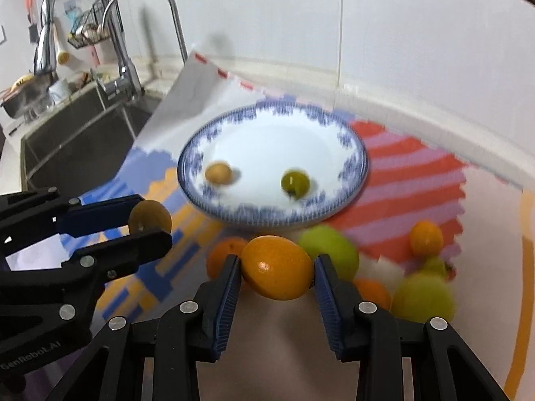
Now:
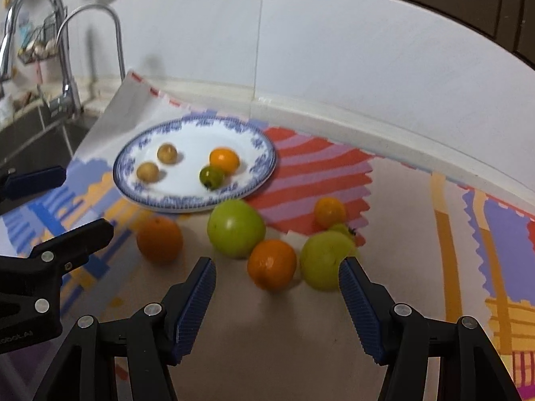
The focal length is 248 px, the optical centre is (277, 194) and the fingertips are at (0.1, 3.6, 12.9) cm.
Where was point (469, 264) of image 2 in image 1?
out of view
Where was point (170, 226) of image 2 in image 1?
[247, 250]
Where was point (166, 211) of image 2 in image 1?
[241, 227]
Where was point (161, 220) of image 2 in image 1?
[236, 245]
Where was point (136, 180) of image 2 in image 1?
[205, 182]
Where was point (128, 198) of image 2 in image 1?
[195, 206]
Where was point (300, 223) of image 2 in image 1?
[392, 248]
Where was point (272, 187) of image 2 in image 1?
[363, 199]
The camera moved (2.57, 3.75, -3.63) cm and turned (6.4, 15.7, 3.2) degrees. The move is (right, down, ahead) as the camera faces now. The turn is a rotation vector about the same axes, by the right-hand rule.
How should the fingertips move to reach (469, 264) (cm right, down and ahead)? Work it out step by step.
Match in image 1: out of view, so can't triangulate
Depth ≈ 22.0 cm
Right of the camera ≈ 22.8 cm
Down from the camera ≈ 8.4 cm
From the fingertips = (right, down, depth) − fingertips = (22.8, 8.4, 22.0) − (0.1, 3.6, 12.9) = (22.7, 4.8, 9.1) cm
Between the fingers? no
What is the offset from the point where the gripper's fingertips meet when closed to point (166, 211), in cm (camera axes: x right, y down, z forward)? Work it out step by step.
Match in image 1: (241, 227)
Lens distortion: small
Without the rotation = (241, 227) rotated by (-6.4, -15.7, -3.2) degrees = (168, 264)
Disparity in y = 264 − 211 = 53 px
Pixels from centre = 264 − 194 = 70 px
Depth = (focal length × move down − pixels from centre × move ahead) ÷ disparity = (248 × 3.75 − 70 × (-3.63)) ÷ 53 = (930 − (-254.1)) ÷ 53 = 1184.1 ÷ 53 = 22.3 cm
Right of the camera ≈ -10.9 cm
Down from the camera ≈ 1.7 cm
From the fingertips = (right, down, depth) − fingertips = (-10.9, 1.7, 22.3) − (0.1, 3.6, 12.9) = (-11.0, -1.9, 9.4) cm
Between the fingers? no
